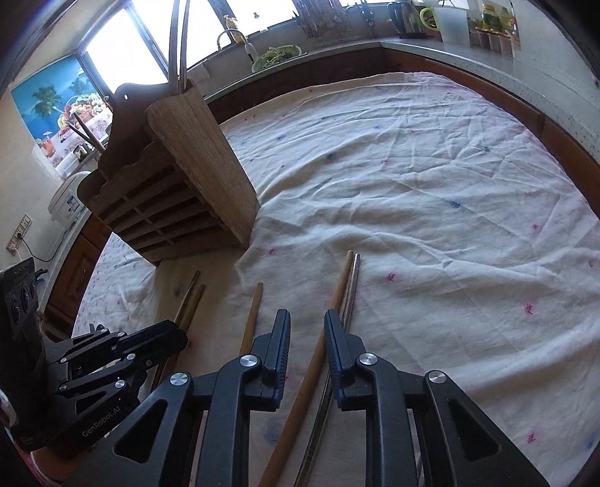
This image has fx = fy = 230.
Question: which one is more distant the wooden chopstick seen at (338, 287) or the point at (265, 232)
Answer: I think the point at (265, 232).

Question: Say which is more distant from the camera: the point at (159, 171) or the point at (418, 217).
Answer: The point at (418, 217) is the more distant one.

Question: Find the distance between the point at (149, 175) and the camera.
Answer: About 12.7 cm.

